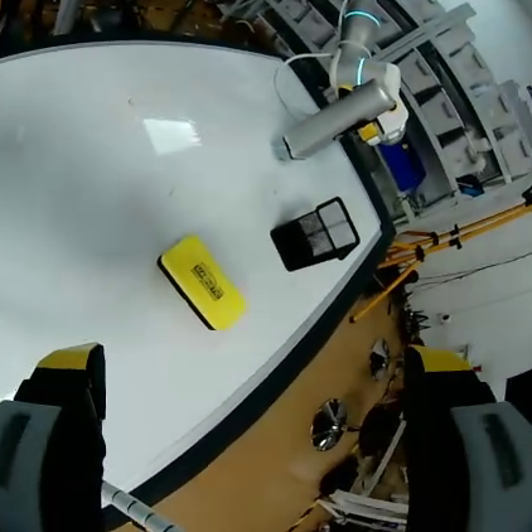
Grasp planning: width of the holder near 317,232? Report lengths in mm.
I'd put it at 69 mm.
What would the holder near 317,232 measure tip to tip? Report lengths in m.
Maybe 0.124 m.
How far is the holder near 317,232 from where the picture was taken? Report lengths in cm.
I'd estimate 35.0 cm.
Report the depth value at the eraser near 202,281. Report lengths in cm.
28.7 cm from the camera.
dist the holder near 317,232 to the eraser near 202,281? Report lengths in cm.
Around 16.4 cm, point to point.
